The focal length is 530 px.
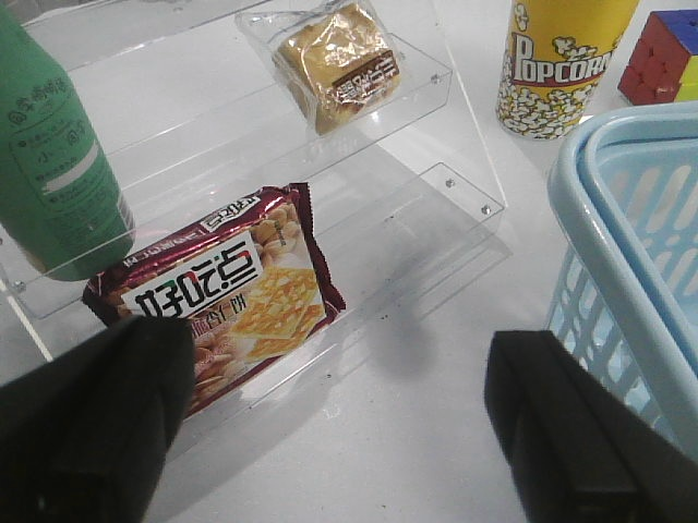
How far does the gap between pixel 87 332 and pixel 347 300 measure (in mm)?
207

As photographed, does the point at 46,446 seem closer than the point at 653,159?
Yes

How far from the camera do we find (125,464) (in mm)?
74

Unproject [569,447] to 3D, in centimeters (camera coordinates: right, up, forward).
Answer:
(3.1, -2.9, 7.5)

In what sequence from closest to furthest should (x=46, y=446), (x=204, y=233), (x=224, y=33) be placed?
1. (x=46, y=446)
2. (x=204, y=233)
3. (x=224, y=33)

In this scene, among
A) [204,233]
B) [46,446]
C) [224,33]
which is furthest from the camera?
[224,33]

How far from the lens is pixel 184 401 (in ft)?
0.340

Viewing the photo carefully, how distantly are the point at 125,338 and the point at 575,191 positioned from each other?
0.218m

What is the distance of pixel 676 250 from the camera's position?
0.365 metres

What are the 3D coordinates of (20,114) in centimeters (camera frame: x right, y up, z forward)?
(-15.0, 5.6, 24.6)

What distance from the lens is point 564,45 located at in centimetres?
47.7

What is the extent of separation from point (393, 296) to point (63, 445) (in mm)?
377

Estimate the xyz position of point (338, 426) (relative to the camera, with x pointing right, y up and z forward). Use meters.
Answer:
(-0.008, -0.131, 0.371)

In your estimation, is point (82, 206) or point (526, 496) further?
point (82, 206)

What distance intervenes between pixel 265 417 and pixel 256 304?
86 millimetres

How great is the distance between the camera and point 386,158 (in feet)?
1.829

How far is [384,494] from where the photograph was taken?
0.342 meters

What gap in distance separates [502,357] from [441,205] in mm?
418

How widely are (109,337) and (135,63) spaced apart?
0.675 m

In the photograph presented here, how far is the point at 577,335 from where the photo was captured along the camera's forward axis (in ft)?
1.039

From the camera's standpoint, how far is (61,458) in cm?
7.0

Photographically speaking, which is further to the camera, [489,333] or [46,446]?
[489,333]

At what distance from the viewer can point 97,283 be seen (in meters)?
0.300
